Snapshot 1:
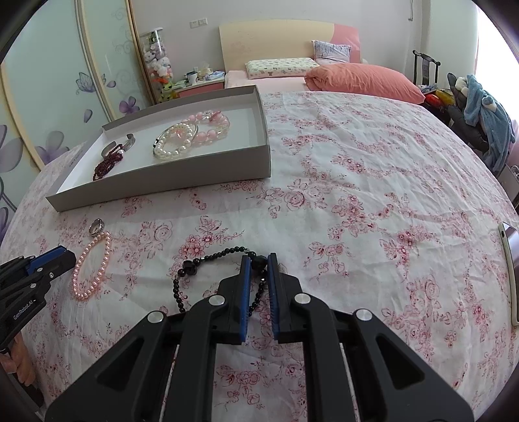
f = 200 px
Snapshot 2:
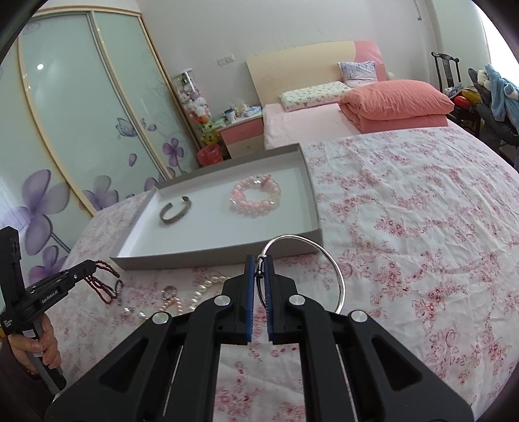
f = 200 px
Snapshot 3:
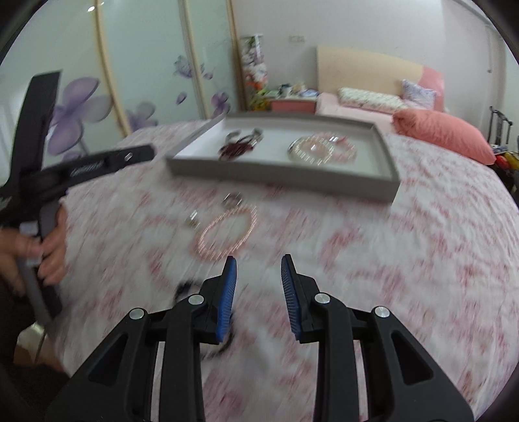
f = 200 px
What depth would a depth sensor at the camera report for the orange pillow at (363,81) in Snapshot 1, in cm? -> approximately 81.2 centimeters
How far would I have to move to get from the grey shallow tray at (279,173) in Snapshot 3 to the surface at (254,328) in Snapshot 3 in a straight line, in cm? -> approximately 16.5 centimeters
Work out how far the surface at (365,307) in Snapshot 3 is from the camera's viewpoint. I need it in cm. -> approximately 12.7 centimeters
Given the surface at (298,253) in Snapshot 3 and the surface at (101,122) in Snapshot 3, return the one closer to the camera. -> the surface at (298,253) in Snapshot 3
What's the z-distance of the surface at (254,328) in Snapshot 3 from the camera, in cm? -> approximately 12.9 centimeters
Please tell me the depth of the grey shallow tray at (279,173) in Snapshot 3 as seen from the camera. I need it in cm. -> approximately 22.7 centimeters
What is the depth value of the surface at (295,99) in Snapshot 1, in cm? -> approximately 31.5 centimeters
